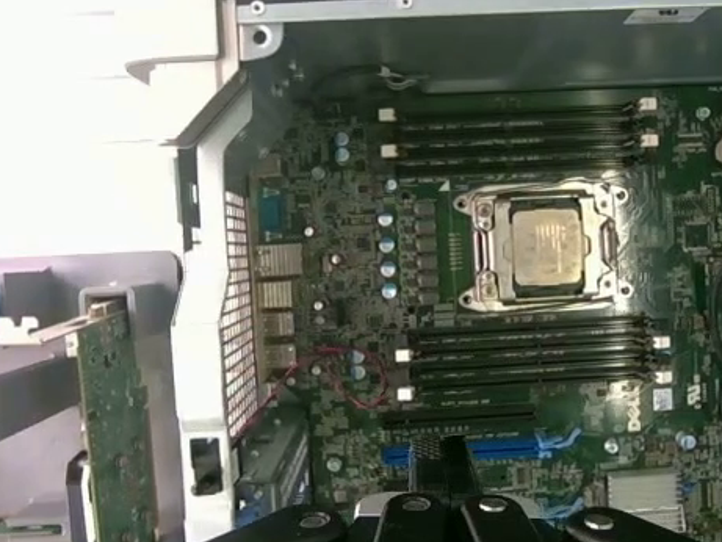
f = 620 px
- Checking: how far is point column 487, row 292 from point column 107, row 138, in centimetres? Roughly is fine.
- Approximately 25 centimetres.
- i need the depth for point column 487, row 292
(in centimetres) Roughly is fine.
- Roughly 35 centimetres.
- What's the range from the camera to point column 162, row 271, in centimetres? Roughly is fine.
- I'd say 38 centimetres.
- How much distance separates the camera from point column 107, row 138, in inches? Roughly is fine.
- Roughly 15 inches from the viewpoint.
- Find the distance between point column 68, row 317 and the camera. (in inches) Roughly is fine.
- About 15 inches from the camera.
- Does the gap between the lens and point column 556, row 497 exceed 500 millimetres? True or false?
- false
